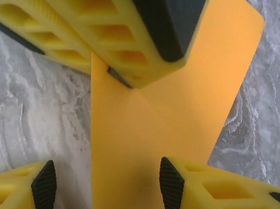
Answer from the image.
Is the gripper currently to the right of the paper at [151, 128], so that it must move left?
nope

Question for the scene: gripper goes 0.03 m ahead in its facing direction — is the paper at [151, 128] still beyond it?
nope

